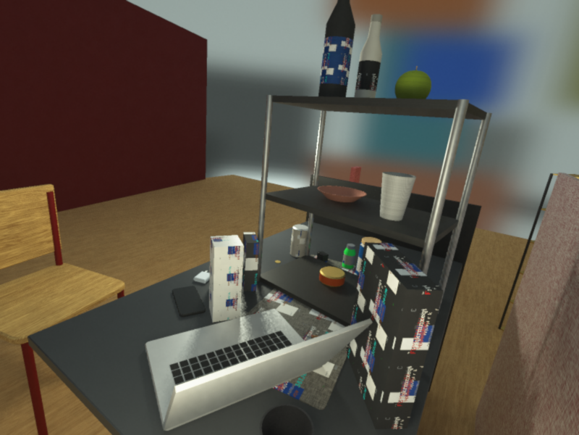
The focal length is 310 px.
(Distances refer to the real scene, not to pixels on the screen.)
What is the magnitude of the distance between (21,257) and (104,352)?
1008 millimetres

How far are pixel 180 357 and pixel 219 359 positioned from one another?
0.08 meters

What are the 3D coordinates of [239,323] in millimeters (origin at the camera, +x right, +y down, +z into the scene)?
(-126, 269, 779)

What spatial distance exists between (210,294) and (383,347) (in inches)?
18.29

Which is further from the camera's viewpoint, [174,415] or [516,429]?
[516,429]

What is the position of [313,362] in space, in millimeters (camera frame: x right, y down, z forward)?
(47, 282, 600)

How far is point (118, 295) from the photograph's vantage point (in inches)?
54.13

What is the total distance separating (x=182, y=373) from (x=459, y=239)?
3.943 feet

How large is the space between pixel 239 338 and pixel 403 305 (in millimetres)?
415

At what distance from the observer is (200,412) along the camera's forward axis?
52.1cm

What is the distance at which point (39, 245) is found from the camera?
1384 mm

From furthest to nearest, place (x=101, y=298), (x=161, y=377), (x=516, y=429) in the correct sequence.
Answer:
1. (x=101, y=298)
2. (x=516, y=429)
3. (x=161, y=377)

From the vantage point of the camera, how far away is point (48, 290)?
50.25 inches

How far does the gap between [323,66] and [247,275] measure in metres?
0.63

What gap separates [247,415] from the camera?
55.4 centimetres

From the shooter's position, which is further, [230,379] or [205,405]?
[205,405]

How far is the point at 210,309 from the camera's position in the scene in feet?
2.74

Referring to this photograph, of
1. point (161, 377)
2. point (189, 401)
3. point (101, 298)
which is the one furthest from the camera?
point (101, 298)

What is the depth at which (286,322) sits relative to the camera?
800 mm

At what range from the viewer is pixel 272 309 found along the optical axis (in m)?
0.85

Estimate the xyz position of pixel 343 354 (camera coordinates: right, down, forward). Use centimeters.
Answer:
(12.7, 32.2, 72.5)

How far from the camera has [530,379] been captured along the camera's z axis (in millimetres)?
797

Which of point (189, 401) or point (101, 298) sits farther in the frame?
point (101, 298)
